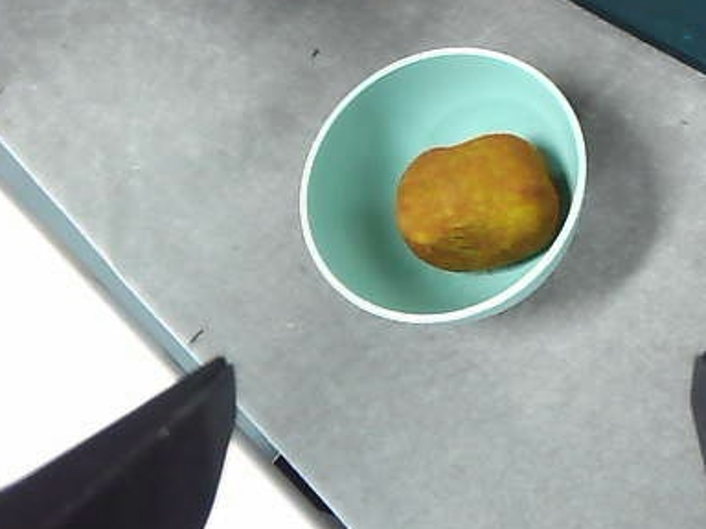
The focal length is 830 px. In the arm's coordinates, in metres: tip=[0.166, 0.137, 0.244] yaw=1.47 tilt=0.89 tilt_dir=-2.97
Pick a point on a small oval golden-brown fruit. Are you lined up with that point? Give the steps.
Small oval golden-brown fruit: pixel (475, 199)
Spot straight below the gripper: (645, 521)
Offset right in the image ≈ -0.051 m
Offset up in the image ≈ 0.116 m
Image right, in the arm's axes = (cos(yaw), sin(yaw)) = (cos(1.47), sin(1.47)) = (0.101, 0.995)
Image up, in the arm's axes = (-sin(yaw), cos(yaw)) = (-0.995, 0.101)
Move = offset right · image right + offset up · image up = -0.051 · (0.101, 0.995) + 0.116 · (-0.995, 0.101) = (-0.121, -0.039) m
Goal = tip + move = (0.166, 0.137) + (-0.121, -0.039) = (0.045, 0.098) m
Distance to move = √((-0.121)² + (-0.039)²) = 0.127 m
Lined up (within 0.02 m)? 0.127 ≥ 0.02, so no
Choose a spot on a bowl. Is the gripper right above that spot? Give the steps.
Bowl: pixel (451, 94)
Spot straight below the gripper: (645, 521)
Offset right in the image ≈ -0.065 m
Offset up in the image ≈ 0.175 m
Image right, in the arm's axes = (cos(yaw), sin(yaw)) = (cos(1.47), sin(1.47)) = (0.101, 0.995)
Image up, in the arm's axes = (-sin(yaw), cos(yaw)) = (-0.995, 0.101)
Move = offset right · image right + offset up · image up = -0.065 · (0.101, 0.995) + 0.175 · (-0.995, 0.101) = (-0.181, -0.047) m
Goal = tip + move = (0.166, 0.137) + (-0.181, -0.047) = (-0.015, 0.090) m
Distance to move = √((-0.181)² + (-0.047)²) = 0.187 m
Lined up (within 0.02 m)? 0.187 ≥ 0.02, so no
